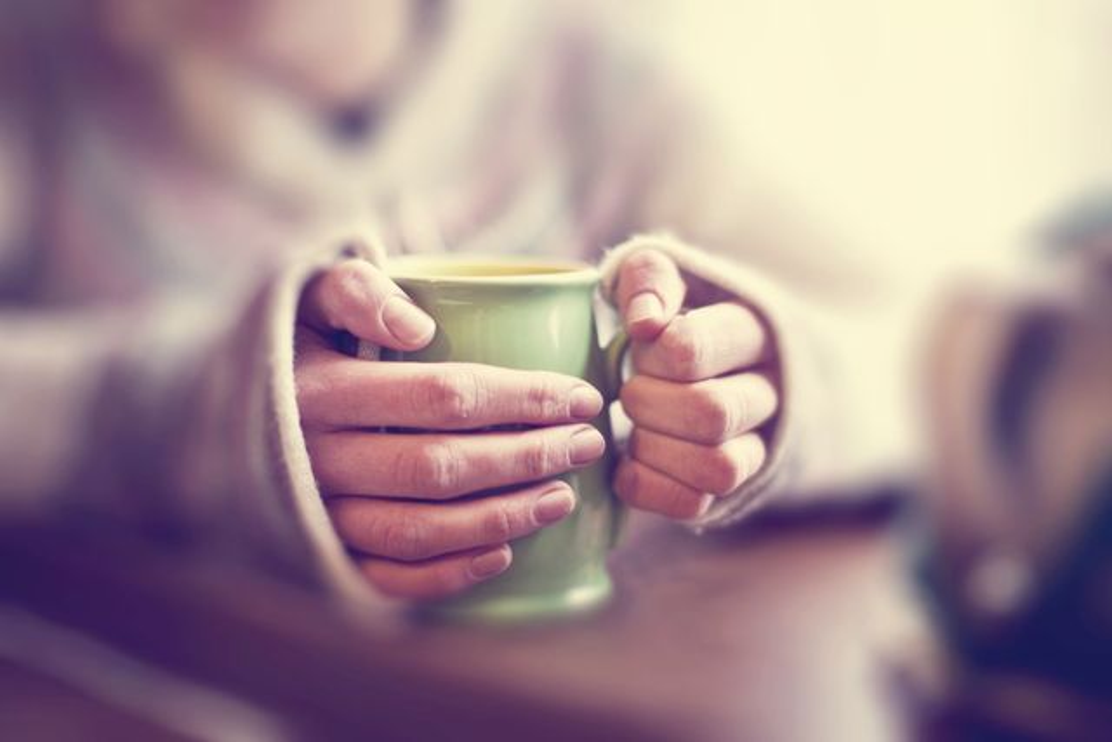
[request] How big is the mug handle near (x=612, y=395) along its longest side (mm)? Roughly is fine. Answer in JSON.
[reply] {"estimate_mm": 70}
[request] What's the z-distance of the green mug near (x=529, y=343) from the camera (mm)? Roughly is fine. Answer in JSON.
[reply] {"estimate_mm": 479}
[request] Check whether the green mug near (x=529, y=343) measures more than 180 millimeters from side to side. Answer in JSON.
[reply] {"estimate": false}
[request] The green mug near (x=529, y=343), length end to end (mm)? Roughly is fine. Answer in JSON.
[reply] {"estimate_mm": 119}
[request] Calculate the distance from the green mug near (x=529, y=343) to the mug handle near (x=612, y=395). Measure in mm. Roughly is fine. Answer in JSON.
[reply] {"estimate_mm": 35}
